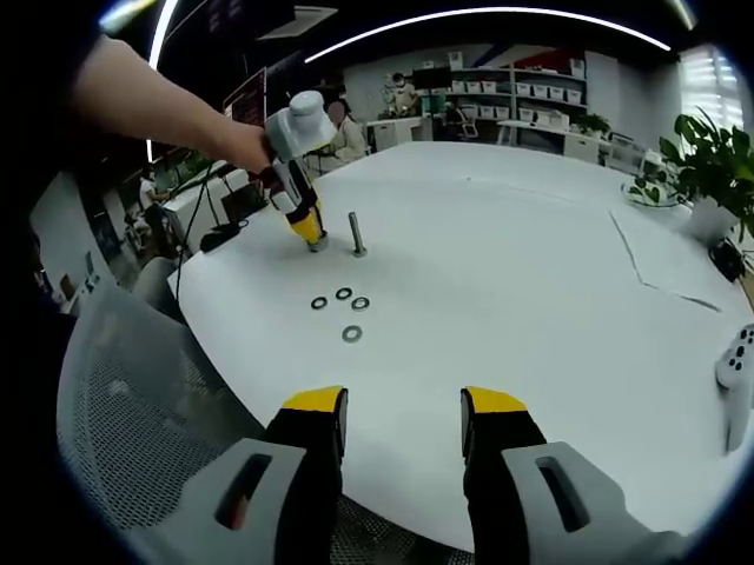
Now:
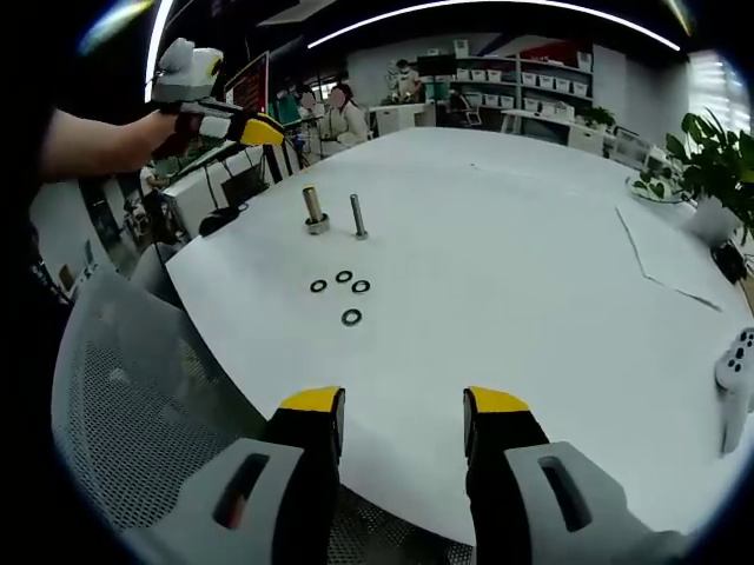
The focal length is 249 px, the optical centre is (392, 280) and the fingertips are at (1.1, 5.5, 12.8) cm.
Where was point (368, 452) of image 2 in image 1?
[371, 460]
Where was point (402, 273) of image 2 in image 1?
[401, 289]
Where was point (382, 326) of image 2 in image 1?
[382, 340]
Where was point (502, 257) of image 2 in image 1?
[499, 270]
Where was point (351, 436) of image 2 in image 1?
[354, 444]
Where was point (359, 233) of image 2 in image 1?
[358, 250]
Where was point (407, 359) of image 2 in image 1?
[407, 372]
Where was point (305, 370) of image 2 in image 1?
[307, 380]
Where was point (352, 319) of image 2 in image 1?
[353, 336]
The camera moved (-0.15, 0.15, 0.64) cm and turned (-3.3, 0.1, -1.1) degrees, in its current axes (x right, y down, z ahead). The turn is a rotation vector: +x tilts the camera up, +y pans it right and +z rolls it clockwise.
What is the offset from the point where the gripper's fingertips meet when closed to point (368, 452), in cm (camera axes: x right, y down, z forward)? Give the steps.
Match in image 1: (371, 460)
Lens distortion: too large to triangulate
Depth ≈ 13.5 cm
Right of the camera ≈ -1.6 cm
Down from the camera ≈ 11.4 cm
Offset = (right, down, depth) - fingertips = (-1.6, 11.4, 13.5) - (1.1, 5.5, 12.8) = (-2.7, 5.9, 0.7) cm
Would closing now pinch that exact spot? no
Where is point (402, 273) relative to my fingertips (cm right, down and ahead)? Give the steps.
Match in image 1: (401, 289)
Lens distortion: small
With the camera's turn undone = (401, 289) rotated by (3.3, -0.1, 1.1) degrees = (401, 275)
Disparity in y = 275 - 273 = 2 px, too small to triangulate
Depth ≈ 26.1 cm
Right of the camera = (x - centre x) · depth / focal length = (402 - 392) · 26.1 / 249 = 1.0 cm
Down from the camera = (y - centre y) · depth / focal length = (273 - 280) · 26.1 / 249 = -0.7 cm
Offset = (right, down, depth) - fingertips = (1.0, -0.7, 26.1) - (1.1, 5.5, 12.8) = (-0.1, -6.2, 13.3) cm
Would closing now pinch that exact spot? no
